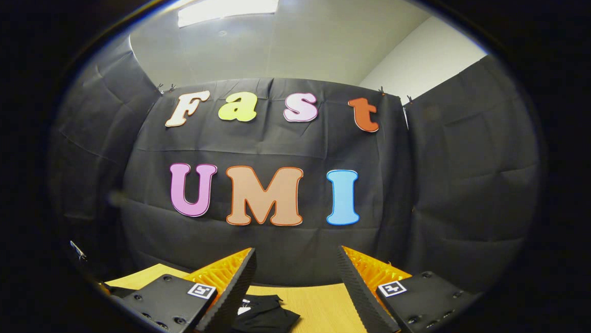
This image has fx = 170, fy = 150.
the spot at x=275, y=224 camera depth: 27.8 in
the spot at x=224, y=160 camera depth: 30.2 in
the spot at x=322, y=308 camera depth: 15.6 in
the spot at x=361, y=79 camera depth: 80.8 in
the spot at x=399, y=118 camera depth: 38.9 in
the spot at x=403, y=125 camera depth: 38.5 in
